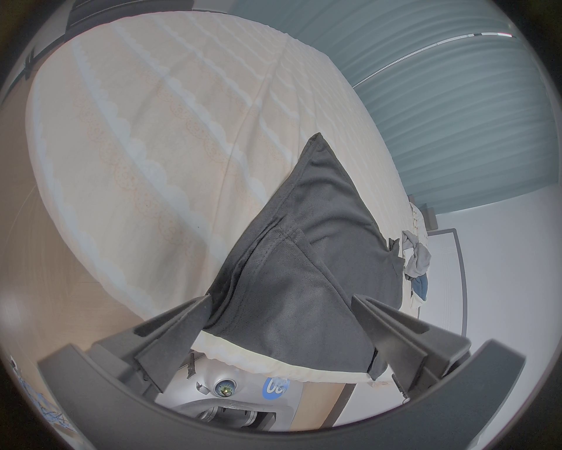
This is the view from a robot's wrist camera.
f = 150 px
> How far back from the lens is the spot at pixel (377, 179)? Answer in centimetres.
47.4 cm.
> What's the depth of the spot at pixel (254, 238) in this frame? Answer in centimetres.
14.1 cm.
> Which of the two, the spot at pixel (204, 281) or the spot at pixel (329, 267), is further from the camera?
The spot at pixel (329, 267).
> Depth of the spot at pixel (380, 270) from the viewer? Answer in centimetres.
32.5 cm.
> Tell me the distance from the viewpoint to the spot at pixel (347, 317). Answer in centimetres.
20.1 cm.
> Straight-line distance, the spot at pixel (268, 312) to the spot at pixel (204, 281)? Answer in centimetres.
6.5 cm.
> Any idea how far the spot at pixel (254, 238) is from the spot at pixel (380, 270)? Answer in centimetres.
34.3 cm.
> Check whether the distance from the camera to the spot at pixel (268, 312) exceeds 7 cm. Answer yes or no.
Yes.
